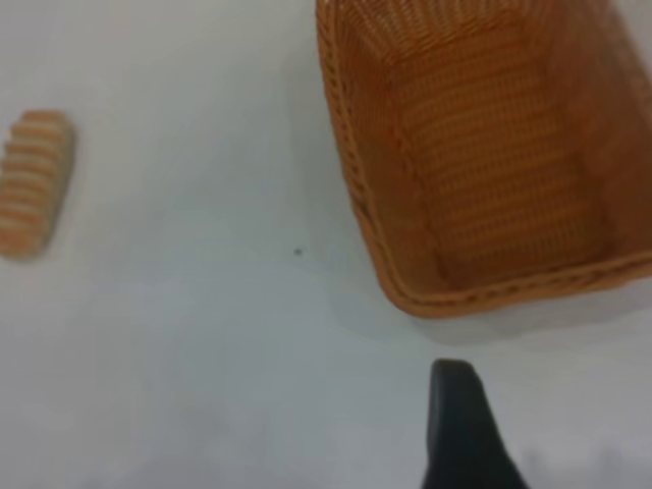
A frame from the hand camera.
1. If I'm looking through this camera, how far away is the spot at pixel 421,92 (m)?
Roughly 0.527 m from the viewpoint.
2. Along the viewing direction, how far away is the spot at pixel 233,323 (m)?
That's 0.505 m.
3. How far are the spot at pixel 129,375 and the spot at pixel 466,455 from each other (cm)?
Roughly 46.6 cm.
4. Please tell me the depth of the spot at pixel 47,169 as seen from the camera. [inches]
Around 22.8 in.
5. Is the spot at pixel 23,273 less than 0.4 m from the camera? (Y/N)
N
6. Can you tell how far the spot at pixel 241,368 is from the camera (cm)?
Approximately 49.0 cm.
